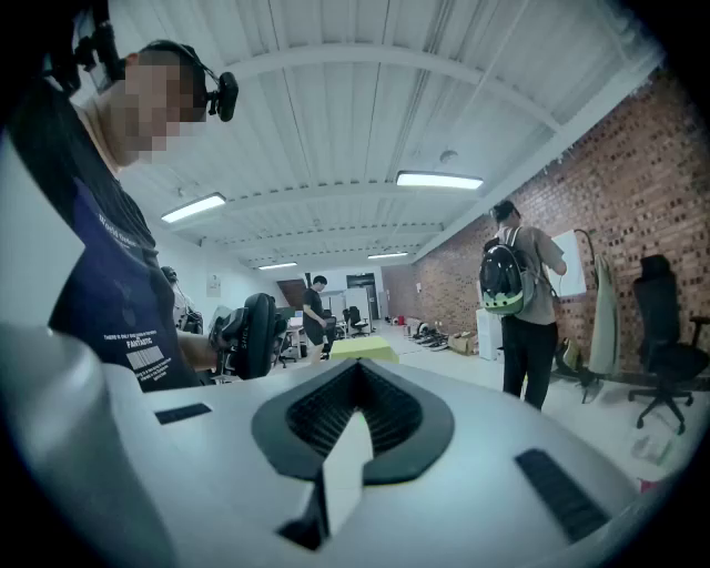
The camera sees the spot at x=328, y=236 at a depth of 3.81 meters.
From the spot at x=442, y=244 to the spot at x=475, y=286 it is 1.51 meters.
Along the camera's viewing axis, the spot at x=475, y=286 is 2.92 meters out.
